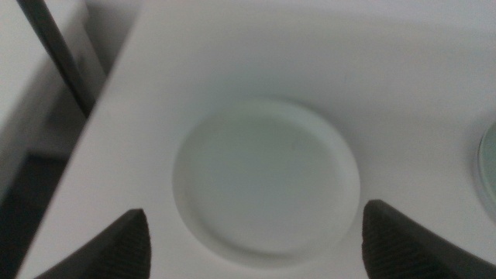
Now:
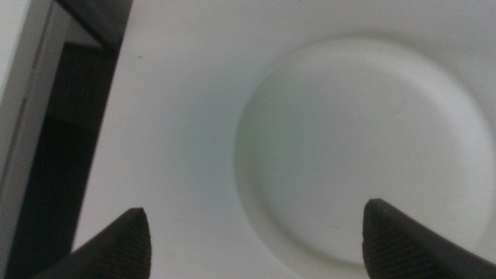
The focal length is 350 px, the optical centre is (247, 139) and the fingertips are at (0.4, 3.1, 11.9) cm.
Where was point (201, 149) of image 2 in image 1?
[151, 175]
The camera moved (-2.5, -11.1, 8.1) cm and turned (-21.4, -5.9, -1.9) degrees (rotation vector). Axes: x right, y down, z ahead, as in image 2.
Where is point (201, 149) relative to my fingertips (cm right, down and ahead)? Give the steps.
In image 1: (151, 175)
Lens distortion: small
Without the rotation = (151, 175) rotated by (21.4, 5.9, 1.9) degrees = (188, 40)
Parallax in y = 40 - 149 = -109 px
Pixels from centre = 40 - 139 = -99 px
Depth = (focal length * move down - pixels from centre * move ahead) / parallax = (350 * (-11.1) - (-99) * 8.1) / (-109) = (-3885 - (-801.9)) / (-109) = -3083.1 / (-109) = 28.3 cm
Right of the camera = (x - centre x) * depth / focal length = (201 - 247) * 28.3 / 350 = -3.7 cm
Down from the camera = (y - centre y) * depth / focal length = (149 - 139) * 28.3 / 350 = 0.8 cm
Offset = (right, down, depth) - fingertips = (-3.7, 0.8, 28.3) - (0.4, 3.1, 11.9) = (-4.1, -2.3, 16.4) cm
Between the fingers? no
